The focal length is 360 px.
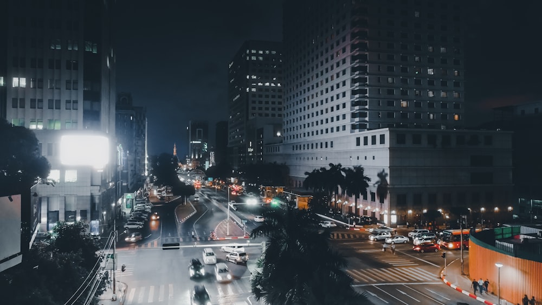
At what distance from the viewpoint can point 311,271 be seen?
19766 mm

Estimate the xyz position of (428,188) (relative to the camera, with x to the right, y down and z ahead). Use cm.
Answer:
(3090, 710, 7106)

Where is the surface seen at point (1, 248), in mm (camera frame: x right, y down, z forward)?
(-10553, 3776, 14219)

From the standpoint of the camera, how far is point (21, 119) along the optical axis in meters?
59.8

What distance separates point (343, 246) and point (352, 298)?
3373 centimetres

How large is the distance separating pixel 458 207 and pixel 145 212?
62773 mm

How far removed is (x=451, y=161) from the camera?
72562 millimetres

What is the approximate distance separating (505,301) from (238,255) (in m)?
24.5

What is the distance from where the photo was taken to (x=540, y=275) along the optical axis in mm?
25781

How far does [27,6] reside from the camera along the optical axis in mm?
60094

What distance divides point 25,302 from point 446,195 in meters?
72.2

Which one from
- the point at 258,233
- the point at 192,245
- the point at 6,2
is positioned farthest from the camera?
the point at 6,2

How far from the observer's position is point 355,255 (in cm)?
4316

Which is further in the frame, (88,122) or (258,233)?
(88,122)

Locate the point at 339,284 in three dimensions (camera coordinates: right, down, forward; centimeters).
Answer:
(305, 593, 1628)

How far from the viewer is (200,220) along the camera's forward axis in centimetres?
7019

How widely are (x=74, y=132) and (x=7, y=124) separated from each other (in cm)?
2914

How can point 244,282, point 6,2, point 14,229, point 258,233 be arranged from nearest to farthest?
point 14,229, point 258,233, point 244,282, point 6,2

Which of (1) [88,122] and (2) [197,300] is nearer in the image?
(2) [197,300]

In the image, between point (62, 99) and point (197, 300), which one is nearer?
point (197, 300)

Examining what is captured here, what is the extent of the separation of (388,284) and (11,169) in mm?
34521

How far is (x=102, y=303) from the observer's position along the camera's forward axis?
1096 inches

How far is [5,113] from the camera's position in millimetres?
59812
